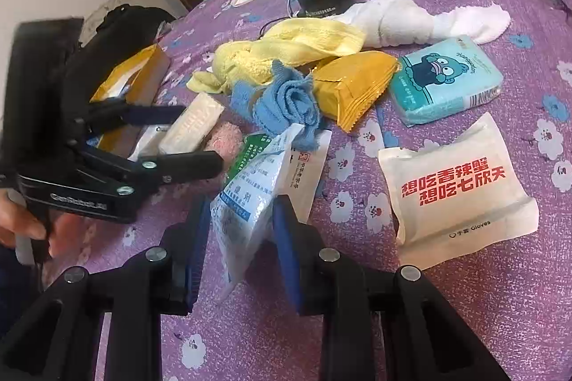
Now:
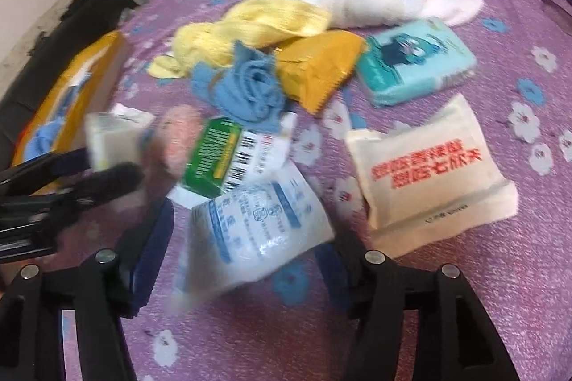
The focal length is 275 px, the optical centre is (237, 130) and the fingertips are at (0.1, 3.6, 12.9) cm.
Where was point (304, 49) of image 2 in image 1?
[339, 68]
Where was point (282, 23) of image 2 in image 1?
[318, 43]
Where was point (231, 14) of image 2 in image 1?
[269, 32]
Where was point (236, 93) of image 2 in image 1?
[275, 111]
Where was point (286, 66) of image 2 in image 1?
[322, 85]
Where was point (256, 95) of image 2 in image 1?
[294, 113]
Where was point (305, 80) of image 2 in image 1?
[341, 99]
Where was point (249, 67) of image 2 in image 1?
[287, 86]
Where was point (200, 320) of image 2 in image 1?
[230, 326]
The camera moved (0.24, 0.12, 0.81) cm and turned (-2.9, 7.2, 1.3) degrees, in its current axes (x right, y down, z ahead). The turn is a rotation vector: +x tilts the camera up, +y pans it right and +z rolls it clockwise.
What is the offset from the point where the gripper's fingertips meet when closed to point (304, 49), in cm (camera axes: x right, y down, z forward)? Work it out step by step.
Match in image 1: (339, 68)
Lens distortion: small
Corrected for the turn = (339, 68) rotated by (2.9, -7.2, -1.3) degrees = (301, 54)
Shift in y = 54 - 49 = 5 px, too small to triangulate
Depth ≈ 16.5 cm
Right of the camera ≈ 4.2 cm
Down from the camera ≈ -5.1 cm
From the fingertips = (right, down, depth) - fingertips = (4.2, -5.1, 16.5) - (0.1, 3.6, 12.9) = (4.1, -8.7, 3.6) cm
Between the fingers? no
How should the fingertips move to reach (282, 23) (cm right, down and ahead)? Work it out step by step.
Match in image 1: (318, 43)
Lens distortion: small
Corrected for the turn = (318, 43) rotated by (2.9, -7.2, -1.3) degrees = (281, 29)
Shift in y = 29 - 23 = 6 px, too small to triangulate
Depth ≈ 18.9 cm
Right of the camera ≈ 3.3 cm
Down from the camera ≈ -7.8 cm
From the fingertips = (right, down, depth) - fingertips = (3.3, -7.8, 18.9) - (0.1, 3.6, 12.9) = (3.2, -11.4, 6.0) cm
Between the fingers? no
